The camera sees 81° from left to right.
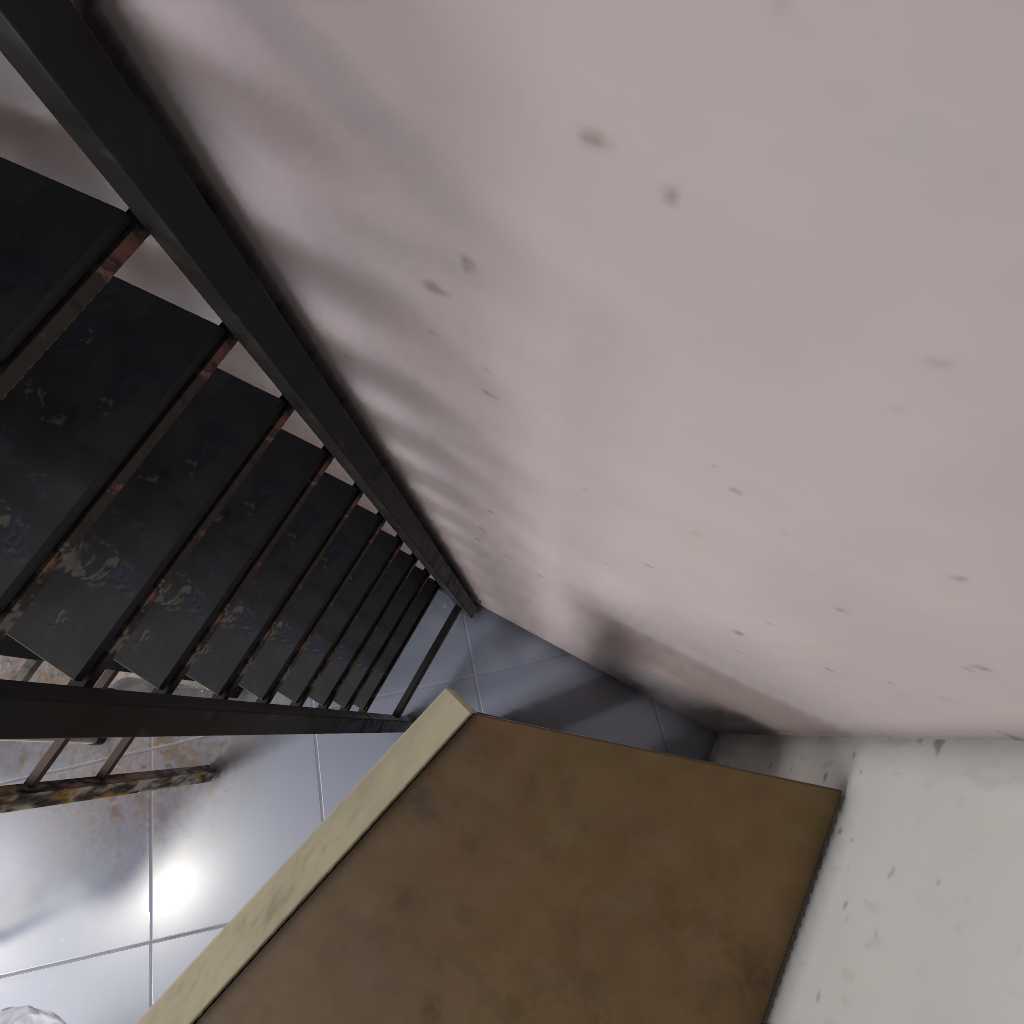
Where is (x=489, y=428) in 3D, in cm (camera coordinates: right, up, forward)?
(-1.7, 6.3, 45.5)

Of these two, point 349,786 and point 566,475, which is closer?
point 566,475

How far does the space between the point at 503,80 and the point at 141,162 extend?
0.701 ft

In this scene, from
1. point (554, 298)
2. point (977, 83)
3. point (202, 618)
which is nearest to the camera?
point (977, 83)

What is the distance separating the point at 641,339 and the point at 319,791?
1.401 meters

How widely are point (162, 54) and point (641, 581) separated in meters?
0.522

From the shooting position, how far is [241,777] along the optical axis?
1.392 meters

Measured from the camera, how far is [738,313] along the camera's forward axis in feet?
0.752

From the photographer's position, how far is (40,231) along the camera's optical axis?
33.2cm

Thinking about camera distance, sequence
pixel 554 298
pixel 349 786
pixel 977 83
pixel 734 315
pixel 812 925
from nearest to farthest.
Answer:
1. pixel 977 83
2. pixel 734 315
3. pixel 554 298
4. pixel 812 925
5. pixel 349 786

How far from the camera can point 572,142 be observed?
20.0 centimetres

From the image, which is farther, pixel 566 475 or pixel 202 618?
pixel 202 618

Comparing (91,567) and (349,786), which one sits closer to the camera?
(91,567)

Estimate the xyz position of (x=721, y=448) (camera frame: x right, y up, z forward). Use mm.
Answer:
(111, 34, 318)

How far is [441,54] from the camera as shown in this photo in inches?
7.70

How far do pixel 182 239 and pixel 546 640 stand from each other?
1.227 meters

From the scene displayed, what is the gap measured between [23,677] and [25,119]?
727mm

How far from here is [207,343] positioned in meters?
0.426

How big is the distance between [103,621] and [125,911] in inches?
50.10

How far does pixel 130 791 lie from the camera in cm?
112.9

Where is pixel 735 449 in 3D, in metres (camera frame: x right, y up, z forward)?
(0.116, 0.032, 0.312)

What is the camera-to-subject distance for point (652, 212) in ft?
0.684

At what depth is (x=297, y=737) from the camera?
1413mm
